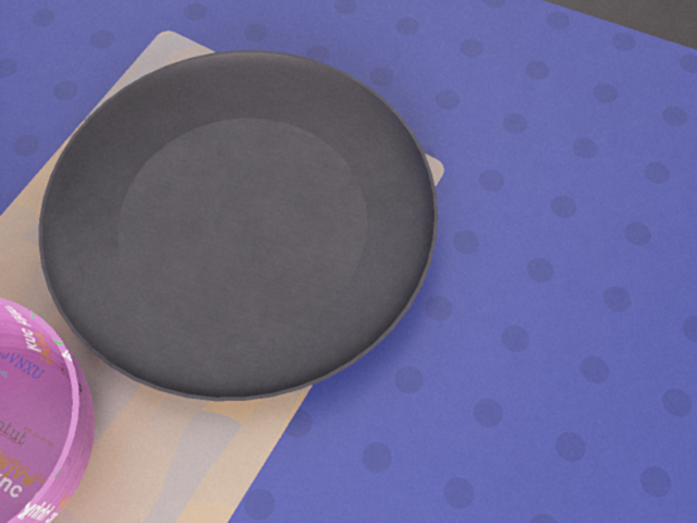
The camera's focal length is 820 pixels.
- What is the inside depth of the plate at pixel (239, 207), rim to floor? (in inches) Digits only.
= 0.6
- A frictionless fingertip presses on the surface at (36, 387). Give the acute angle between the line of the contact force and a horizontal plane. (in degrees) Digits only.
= 90
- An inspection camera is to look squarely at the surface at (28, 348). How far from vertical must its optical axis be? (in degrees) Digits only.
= 69
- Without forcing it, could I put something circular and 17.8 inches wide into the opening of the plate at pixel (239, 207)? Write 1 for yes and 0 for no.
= 0
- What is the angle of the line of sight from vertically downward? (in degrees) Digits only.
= 25
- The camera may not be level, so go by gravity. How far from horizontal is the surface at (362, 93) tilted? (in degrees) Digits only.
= 34
